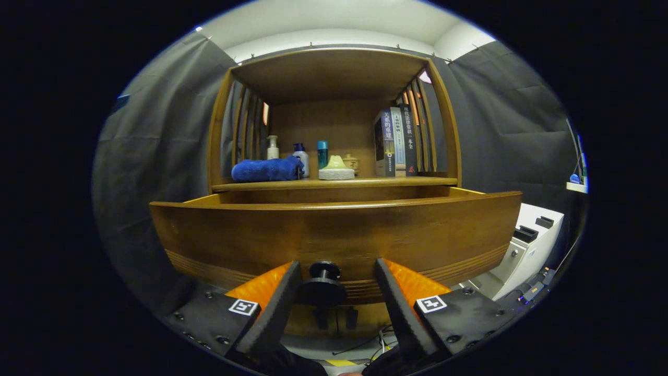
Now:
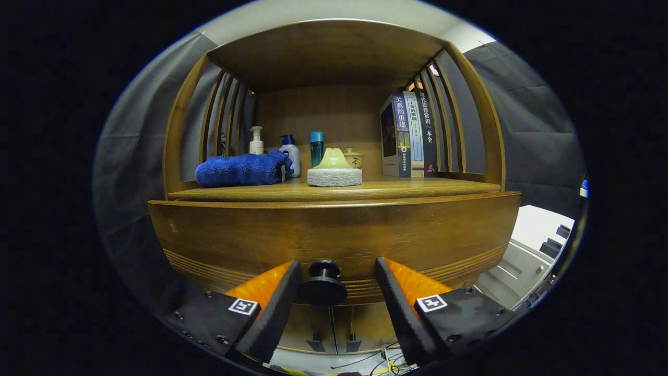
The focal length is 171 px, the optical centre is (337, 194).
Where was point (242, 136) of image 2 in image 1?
[261, 143]
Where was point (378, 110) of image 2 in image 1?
[372, 122]
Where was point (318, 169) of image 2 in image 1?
[325, 169]
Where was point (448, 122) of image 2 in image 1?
[424, 131]
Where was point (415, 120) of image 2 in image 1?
[398, 131]
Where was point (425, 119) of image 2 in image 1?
[407, 130]
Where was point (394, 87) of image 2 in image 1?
[386, 101]
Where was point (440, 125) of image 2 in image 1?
[419, 134]
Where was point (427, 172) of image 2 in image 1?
[408, 172]
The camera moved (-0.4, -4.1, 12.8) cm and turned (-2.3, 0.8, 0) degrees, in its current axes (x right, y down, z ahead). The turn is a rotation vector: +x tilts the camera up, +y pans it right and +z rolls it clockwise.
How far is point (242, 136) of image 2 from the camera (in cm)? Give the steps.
Same point in image 1: (261, 143)
Lens distortion: too large to triangulate
Depth by eye ≈ 46.0 cm
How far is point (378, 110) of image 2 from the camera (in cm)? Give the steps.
Same point in image 1: (372, 122)
Lens distortion: too large to triangulate
Depth by eye ≈ 52.6 cm
